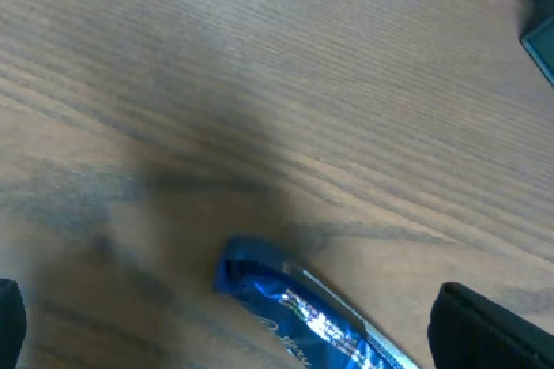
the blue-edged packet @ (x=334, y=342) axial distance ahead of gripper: 0.057 m
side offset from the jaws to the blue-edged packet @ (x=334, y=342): Right by 0.046 m
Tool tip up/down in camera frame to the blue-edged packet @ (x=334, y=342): Down
